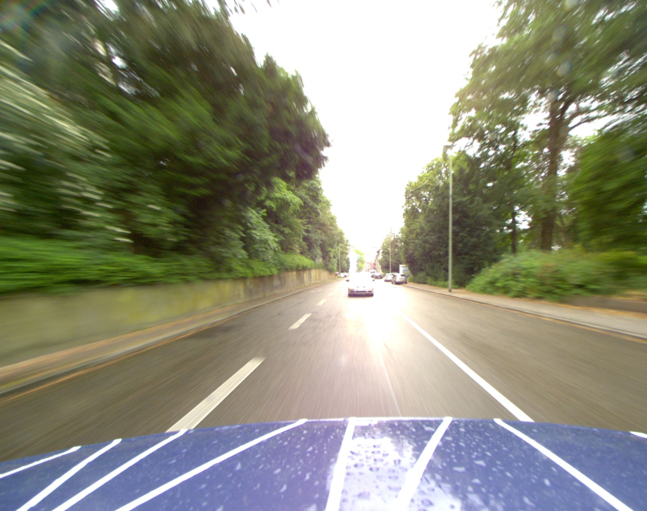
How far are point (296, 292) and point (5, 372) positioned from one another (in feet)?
62.9

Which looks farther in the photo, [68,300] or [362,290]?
[362,290]

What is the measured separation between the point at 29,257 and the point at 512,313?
44.7ft

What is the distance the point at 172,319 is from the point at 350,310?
21.9ft

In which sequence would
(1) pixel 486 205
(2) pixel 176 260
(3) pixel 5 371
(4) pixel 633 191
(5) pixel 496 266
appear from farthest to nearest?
(1) pixel 486 205 → (5) pixel 496 266 → (2) pixel 176 260 → (4) pixel 633 191 → (3) pixel 5 371

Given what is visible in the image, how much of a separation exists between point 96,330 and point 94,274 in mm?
1421

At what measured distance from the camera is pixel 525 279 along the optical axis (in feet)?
42.0

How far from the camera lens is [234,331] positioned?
8.89m

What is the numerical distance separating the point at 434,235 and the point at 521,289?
10687 mm

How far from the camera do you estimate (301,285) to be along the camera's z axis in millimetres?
31920

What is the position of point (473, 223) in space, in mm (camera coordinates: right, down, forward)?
(10651, -2209, 19063)

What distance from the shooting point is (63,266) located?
21.6 ft

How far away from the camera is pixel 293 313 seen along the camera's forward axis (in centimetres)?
1203

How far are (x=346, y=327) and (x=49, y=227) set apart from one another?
7.61 metres

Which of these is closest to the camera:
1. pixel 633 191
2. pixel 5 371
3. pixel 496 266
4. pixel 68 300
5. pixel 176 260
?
pixel 5 371

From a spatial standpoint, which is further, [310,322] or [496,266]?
[496,266]

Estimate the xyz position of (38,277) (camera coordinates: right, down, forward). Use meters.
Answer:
(-5.53, 0.46, 6.19)

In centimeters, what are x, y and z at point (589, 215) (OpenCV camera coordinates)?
(979, -148, 948)

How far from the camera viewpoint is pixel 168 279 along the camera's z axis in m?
9.94

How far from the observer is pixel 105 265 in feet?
25.3

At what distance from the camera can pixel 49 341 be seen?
6.23 metres

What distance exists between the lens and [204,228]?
38.0 feet

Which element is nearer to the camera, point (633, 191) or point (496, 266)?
point (633, 191)
